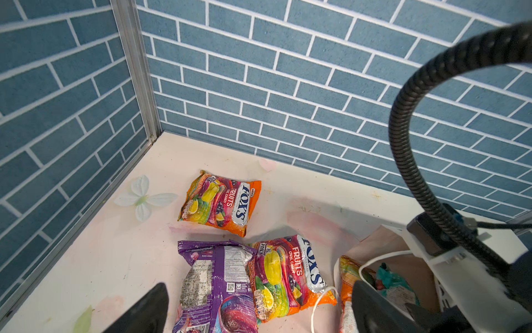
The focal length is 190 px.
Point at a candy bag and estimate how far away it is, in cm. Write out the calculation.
Pixel: (220, 202)
Opposite edges: (187, 191), (253, 209)
Size in the image = √((253 − 187)² + (209 − 191)²) = 68 px
Real size ≈ 14.5 cm
Distance from the camera = focal length × real size / size in the image = 190 × 14.5 / 68 = 40.5 cm
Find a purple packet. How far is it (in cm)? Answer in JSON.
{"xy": [217, 305], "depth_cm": 27.3}
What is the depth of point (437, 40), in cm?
34.7
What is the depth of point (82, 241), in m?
0.33
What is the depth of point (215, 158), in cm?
51.9
